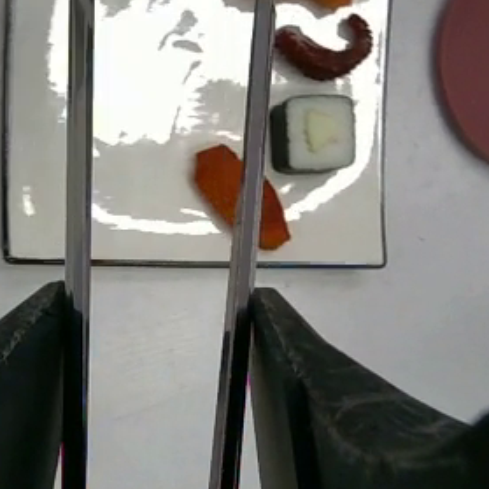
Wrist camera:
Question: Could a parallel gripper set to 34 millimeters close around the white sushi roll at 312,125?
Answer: no

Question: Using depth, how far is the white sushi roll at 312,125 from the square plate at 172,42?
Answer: about 87 millimeters

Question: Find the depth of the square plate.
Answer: about 368 millimeters

